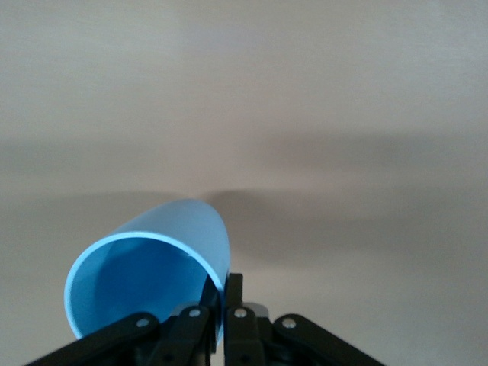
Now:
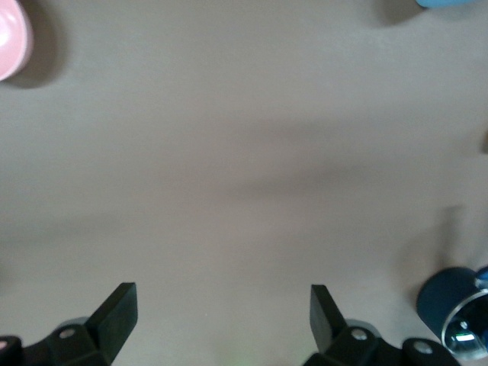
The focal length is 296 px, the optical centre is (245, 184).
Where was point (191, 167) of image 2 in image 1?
[153, 150]
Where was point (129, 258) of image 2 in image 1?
[47, 288]
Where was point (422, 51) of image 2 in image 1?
out of view
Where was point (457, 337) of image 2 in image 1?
out of view
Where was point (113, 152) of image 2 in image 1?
[19, 106]
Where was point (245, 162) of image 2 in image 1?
[252, 153]
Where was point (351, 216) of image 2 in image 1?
[435, 275]
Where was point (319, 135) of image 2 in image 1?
[400, 116]
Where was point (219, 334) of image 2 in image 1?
out of view
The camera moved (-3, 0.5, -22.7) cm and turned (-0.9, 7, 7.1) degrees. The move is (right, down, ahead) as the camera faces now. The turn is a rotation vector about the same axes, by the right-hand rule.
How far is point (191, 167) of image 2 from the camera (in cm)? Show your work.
Match in image 1: (153, 150)
Lens distortion: small
Corrected for the turn = (153, 150) rotated by (0.9, -7, -7.1) degrees = (107, 158)
Parallax in x = 107 - 191 = -84 px
Pixels from centre = 107 - 245 = -138 px
Depth = (focal length · move right - pixels from centre · move ahead) / parallax = (296 · (-3) - (-138) · (-22.7)) / (-84) = (-888 - 3132.6) / (-84) = -4020.6 / (-84) = 47.9 cm
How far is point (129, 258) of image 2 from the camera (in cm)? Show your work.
Match in image 1: (47, 288)
Lens distortion: small
Corrected for the turn = (47, 288) rotated by (0.9, -7, -7.1) degrees = (7, 320)
Parallax in x = 7 - 129 = -122 px
Pixels from centre = 7 - 245 = -238 px
Depth = (focal length · move right - pixels from centre · move ahead) / parallax = (296 · (-3) - (-238) · (-22.7)) / (-122) = (-888 - 5402.6) / (-122) = -6290.6 / (-122) = 51.6 cm
